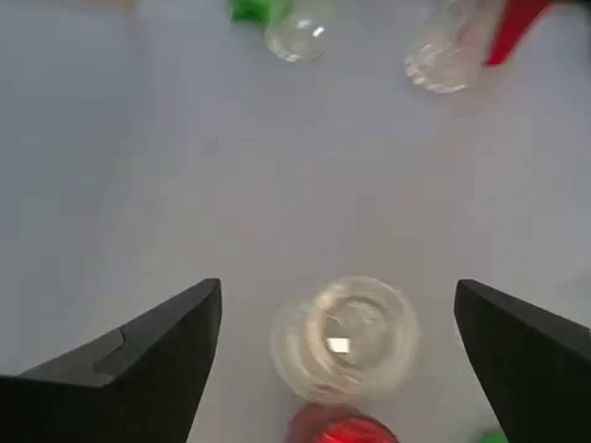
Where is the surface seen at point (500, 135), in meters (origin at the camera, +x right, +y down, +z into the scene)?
(0.188, -0.078, 0.362)

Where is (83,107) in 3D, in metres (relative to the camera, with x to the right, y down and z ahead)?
(-0.181, -0.097, 0.341)

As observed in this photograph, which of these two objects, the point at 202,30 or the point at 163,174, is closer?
the point at 163,174

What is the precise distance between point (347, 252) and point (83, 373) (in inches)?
10.50

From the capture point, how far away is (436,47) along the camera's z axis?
1.132ft

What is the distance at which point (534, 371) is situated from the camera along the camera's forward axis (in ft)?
0.244

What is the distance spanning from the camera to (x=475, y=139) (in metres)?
0.359

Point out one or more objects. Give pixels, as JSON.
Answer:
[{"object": "patterned clear vase", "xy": [346, 339]}]

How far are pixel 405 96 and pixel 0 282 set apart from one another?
363 mm

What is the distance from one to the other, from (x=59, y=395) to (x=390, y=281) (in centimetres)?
28.4

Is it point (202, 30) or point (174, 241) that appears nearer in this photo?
point (174, 241)

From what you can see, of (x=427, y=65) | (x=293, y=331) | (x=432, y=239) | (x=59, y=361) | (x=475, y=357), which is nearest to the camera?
(x=59, y=361)

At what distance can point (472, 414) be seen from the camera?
11.09 inches

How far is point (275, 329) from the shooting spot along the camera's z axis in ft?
0.956

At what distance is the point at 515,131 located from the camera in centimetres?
36.5

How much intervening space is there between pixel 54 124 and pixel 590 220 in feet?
1.523

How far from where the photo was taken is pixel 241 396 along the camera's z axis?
0.901ft

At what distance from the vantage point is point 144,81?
35.4cm
